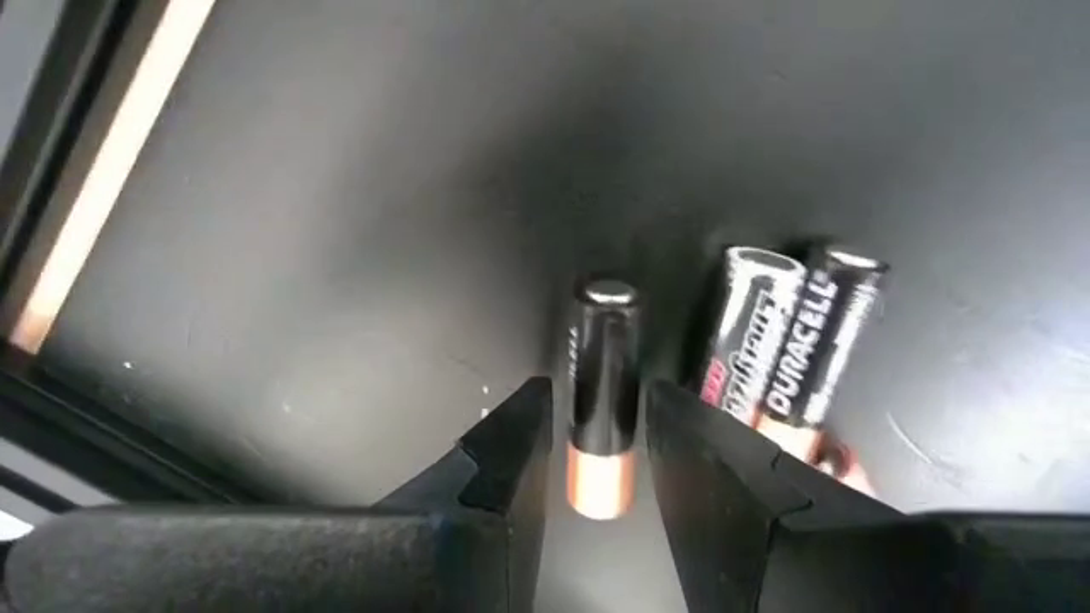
Can you estimate how wide the battery @ (600,395) actually is?
0.5 inches
Guess how far the table @ (341,222) is from the lens.
4.1 inches
